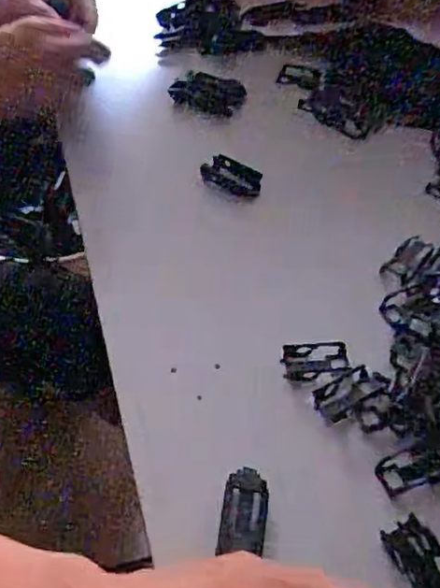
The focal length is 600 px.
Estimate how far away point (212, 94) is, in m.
0.554
